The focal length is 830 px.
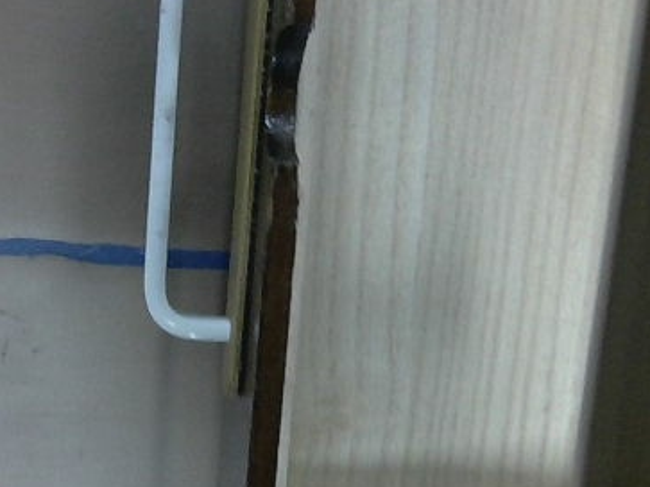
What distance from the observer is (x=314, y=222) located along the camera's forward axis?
378 mm

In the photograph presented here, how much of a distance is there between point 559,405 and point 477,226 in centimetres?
9.7

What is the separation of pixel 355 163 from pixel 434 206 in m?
0.04

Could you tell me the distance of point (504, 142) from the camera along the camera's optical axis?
38.0cm

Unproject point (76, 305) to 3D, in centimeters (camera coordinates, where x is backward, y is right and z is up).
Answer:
(-43.2, -13.2, -3.3)

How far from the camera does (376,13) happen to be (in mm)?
369

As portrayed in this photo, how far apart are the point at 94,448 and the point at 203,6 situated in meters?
0.24

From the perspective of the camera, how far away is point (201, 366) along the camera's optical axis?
45.2 cm

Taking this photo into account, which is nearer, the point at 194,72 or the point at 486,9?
the point at 486,9

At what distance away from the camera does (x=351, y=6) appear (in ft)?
1.21

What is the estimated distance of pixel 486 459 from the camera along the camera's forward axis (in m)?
0.40

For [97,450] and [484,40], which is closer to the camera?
[484,40]

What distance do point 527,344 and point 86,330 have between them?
226mm

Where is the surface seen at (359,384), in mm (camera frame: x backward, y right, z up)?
(-384, 16, -66)

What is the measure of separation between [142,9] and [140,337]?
0.17 meters

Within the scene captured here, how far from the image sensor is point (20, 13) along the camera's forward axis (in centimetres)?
41.8

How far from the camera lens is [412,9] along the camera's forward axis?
36.8 centimetres

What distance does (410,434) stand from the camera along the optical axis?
0.39 metres

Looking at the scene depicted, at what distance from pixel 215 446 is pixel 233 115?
0.600 feet

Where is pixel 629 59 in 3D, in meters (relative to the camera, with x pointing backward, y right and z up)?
(-0.389, 0.138, 0.083)
